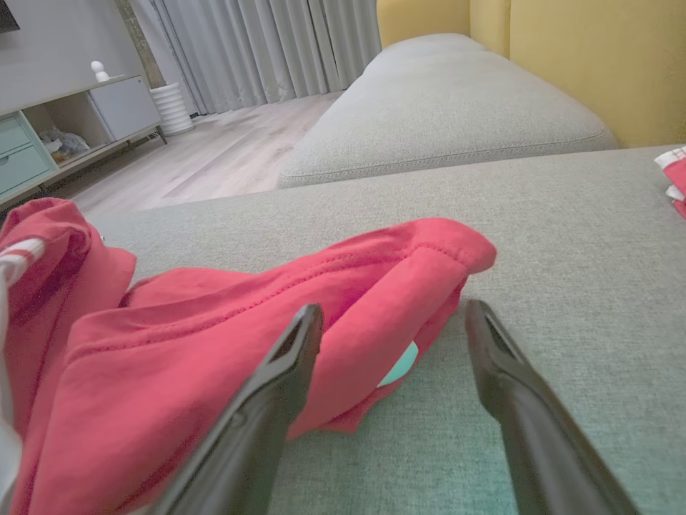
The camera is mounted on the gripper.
From where this photo was taken, how far away is the red hem near (374, 272) in centimetres? 15.0
Is the point at (604, 116) nearer to the point the photo was taken from than the yellow backrest near (645, 65)? (Y/N) N
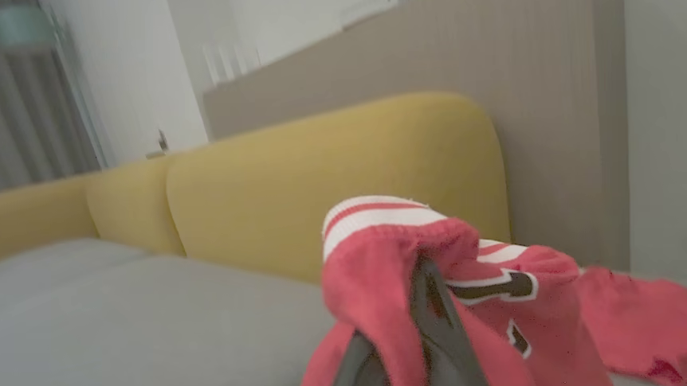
From where this photo was taken, how far away is the point at (221, 234) in centimetres? 120.8
Is the point at (6, 37) nearer to the point the photo was taken from than the point at (303, 41)? (Y/N) N
